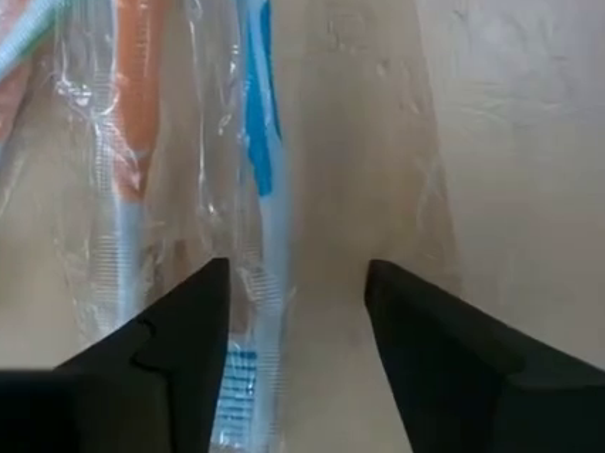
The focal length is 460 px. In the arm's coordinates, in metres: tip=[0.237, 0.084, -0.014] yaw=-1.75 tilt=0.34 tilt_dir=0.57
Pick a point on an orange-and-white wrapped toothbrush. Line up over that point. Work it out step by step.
Orange-and-white wrapped toothbrush: pixel (132, 127)
Going straight down, the gripper lands at: (302, 275)
Error right in the image ≈ -0.040 m
Error up in the image ≈ 0.034 m
Image right, in the arm's axes = (cos(yaw), sin(yaw)) = (cos(-1.75), sin(-1.75)) = (-0.178, -0.984)
Image up, in the arm's axes = (-sin(yaw), cos(yaw)) = (0.984, -0.178)
Move = error right × image right + error up × image up = -0.040 × (-0.178, -0.984) + 0.034 × (0.984, -0.178) = (0.041, 0.033) m
Target = tip + move = (0.237, 0.084) + (0.041, 0.033) = (0.278, 0.117) m
Length of the move = √(0.041² + 0.033²) = 0.053 m
Lined up already (within 0.02 m)? 0.053 ≥ 0.02, so no
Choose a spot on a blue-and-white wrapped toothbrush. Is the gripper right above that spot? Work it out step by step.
Blue-and-white wrapped toothbrush: pixel (260, 168)
Going straight down, the gripper lands at: (302, 275)
Error right in the image ≈ -0.011 m
Error up in the image ≈ 0.025 m
Image right, in the arm's axes = (cos(yaw), sin(yaw)) = (cos(-1.75), sin(-1.75)) = (-0.178, -0.984)
Image up, in the arm's axes = (-sin(yaw), cos(yaw)) = (0.984, -0.178)
Move = error right × image right + error up × image up = -0.011 × (-0.178, -0.984) + 0.025 × (0.984, -0.178) = (0.027, 0.006) m
Target = tip + move = (0.237, 0.084) + (0.027, 0.006) = (0.264, 0.090) m
Length of the move = √(0.027² + 0.006²) = 0.028 m
Lined up (within 0.02 m)? 0.028 ≥ 0.02, so no
